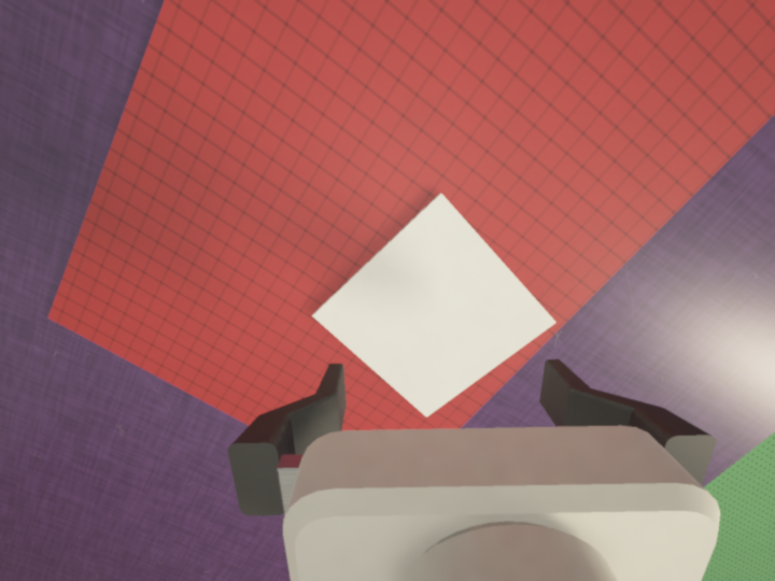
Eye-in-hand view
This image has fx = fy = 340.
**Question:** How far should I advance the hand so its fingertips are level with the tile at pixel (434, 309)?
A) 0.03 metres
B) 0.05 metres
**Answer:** B) 0.05 metres

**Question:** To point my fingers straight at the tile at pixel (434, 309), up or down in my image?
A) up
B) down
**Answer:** A) up

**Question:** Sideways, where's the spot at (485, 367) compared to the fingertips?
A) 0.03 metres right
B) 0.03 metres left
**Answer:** A) 0.03 metres right

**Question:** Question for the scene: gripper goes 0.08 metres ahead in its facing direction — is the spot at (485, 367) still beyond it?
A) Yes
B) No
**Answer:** B) No

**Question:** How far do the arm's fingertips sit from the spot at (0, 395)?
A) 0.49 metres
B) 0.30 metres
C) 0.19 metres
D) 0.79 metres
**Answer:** B) 0.30 metres

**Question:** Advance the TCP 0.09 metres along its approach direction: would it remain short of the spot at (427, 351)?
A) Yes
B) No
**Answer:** B) No

